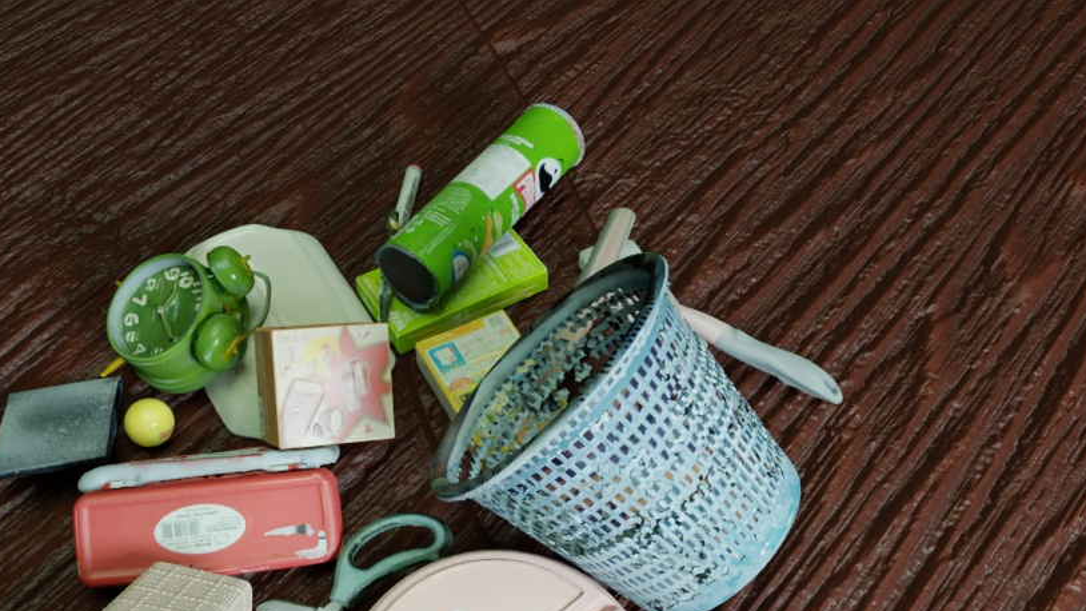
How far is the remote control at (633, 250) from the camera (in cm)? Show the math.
Edges: (582, 249), (720, 332)
Real size across the view ≈ 14.5 cm
Apparent size = √((720 − 582)² + (332 − 249)²) = 161 px
Focal length ≈ 1220 px
Distance from the camera = focal length × real size ÷ apparent size = 1220 × 14.5 ÷ 161 = 109.9 cm
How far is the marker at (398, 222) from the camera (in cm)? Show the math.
Edges: (418, 165), (380, 266)
Real size across the view ≈ 10.4 cm
Apparent size = √((418 − 380)² + (266 − 165)²) = 108 px
Distance from the camera = focal length × real size ÷ apparent size = 1220 × 10.4 ÷ 108 = 117.5 cm
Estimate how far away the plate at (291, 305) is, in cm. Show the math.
Edges: (251, 224), (258, 439)
Real size across the view ≈ 19.2 cm
Apparent size = √((258 − 251)² + (439 − 224)²) = 215 px
Distance from the camera = focal length × real size ÷ apparent size = 1220 × 19.2 ÷ 215 = 108.9 cm
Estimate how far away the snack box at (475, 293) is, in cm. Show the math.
Edges: (372, 316), (528, 246)
Real size across the view ≈ 15.6 cm
Apparent size = √((528 − 372)² + (316 − 246)²) = 171 px
Distance from the camera = focal length × real size ÷ apparent size = 1220 × 15.6 ÷ 171 = 111.3 cm
